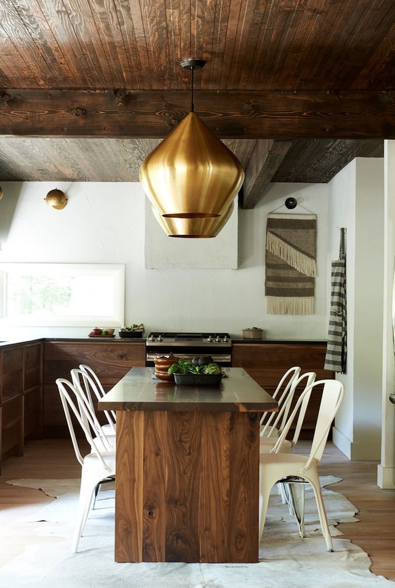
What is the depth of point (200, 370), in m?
3.650
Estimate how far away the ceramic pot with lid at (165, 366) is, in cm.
380.9
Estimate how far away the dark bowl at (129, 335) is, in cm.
626.6
